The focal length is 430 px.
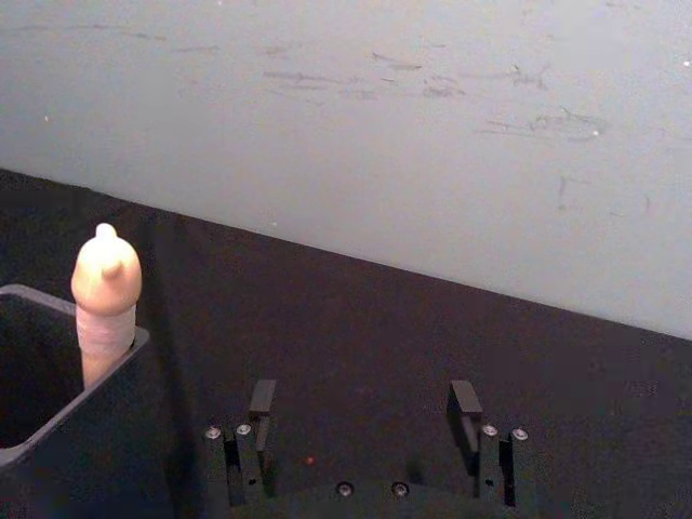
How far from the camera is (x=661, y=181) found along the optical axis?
31.6 centimetres

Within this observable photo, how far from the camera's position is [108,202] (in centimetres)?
47.5

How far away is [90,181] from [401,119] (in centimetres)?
38.3

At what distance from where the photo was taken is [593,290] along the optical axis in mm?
374

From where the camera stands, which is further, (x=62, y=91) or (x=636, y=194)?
(x=62, y=91)

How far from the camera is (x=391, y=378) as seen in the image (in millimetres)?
302

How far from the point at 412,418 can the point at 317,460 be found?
0.068 metres

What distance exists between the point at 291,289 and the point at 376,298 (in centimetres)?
7.6

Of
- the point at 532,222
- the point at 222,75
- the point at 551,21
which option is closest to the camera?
the point at 551,21

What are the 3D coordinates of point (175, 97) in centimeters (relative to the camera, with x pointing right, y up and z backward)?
(-16.5, 15.9, -41.4)

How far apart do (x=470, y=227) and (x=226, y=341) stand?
0.230m

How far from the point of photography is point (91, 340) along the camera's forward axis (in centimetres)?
12.6

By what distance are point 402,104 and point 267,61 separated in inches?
4.89

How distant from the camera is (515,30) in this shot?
0.299m

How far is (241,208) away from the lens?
45.4 centimetres

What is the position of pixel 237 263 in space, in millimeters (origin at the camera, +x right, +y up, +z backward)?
(-101, -3, -402)

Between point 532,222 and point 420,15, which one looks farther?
point 532,222

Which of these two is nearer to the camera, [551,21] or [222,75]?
[551,21]

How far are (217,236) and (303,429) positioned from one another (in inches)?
9.42

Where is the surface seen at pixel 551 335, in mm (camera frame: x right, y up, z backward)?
(173, -63, -351)

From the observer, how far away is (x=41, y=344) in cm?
15.5

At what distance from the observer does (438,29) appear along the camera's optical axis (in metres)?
0.314

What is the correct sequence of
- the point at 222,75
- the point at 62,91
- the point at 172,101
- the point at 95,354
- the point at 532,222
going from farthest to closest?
the point at 62,91 → the point at 172,101 → the point at 222,75 → the point at 532,222 → the point at 95,354
